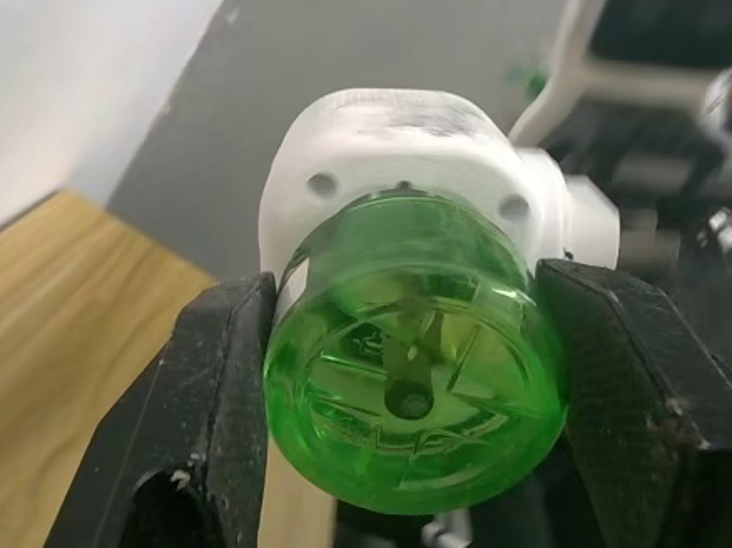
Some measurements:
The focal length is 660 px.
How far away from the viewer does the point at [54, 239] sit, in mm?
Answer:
495 millimeters
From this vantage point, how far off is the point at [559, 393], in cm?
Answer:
9.2 centimeters
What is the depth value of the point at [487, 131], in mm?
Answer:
121 millimeters
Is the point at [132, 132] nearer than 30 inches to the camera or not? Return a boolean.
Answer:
True
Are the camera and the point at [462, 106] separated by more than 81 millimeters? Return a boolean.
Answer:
True
